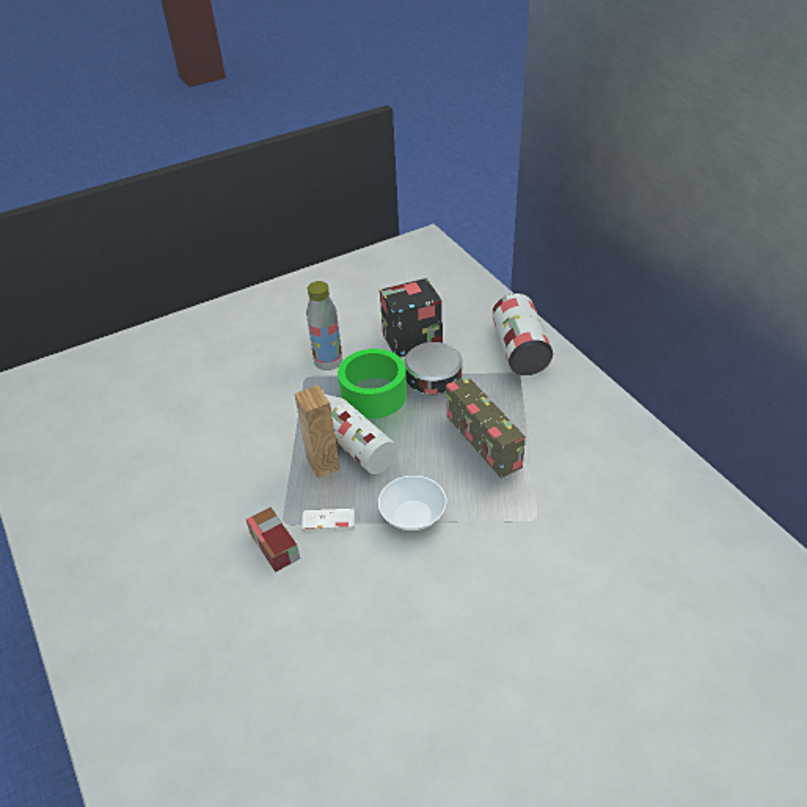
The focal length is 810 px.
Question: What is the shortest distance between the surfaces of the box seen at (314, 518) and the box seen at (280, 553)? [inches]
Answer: 0.8 inches

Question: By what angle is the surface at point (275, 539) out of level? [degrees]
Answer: 0°

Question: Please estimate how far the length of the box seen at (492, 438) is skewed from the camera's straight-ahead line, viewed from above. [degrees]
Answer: 27°

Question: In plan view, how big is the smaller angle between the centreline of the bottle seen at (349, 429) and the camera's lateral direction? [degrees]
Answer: 51°

